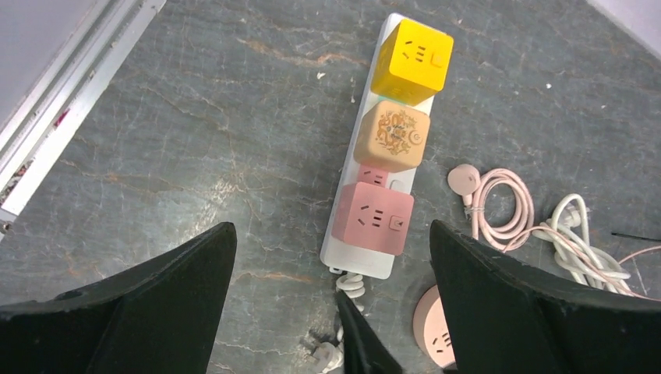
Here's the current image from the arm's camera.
Question: From the tips of the fingers, how far forward along the approach axis is the socket near (375, 208)? Use cm. Round it. Reply in plain English.
Answer: Depth-wise, along the approach, the socket near (375, 208) lies in front of the fingers by 10cm.

Question: Along the line the hand is pointing, how far ahead of the fingertips does the white power strip near (345, 257) lie? Use cm. Round it. Reply in plain English.
Answer: Ignoring sideways offset, the white power strip near (345, 257) is ahead of the fingertips along the approach axis by 9cm.

Question: Could you tell me how far to the left or right the socket near (375, 208) is from the fingers? Use cm. Round it. Reply in plain English.
Answer: Lining my fingers up with the socket near (375, 208) takes a sideways move of 4cm to the right.

Question: Relative to the hand, does the white power strip near (345, 257) fall on the left or right? Reply in plain English.
Answer: The white power strip near (345, 257) lies to the gripper's right.

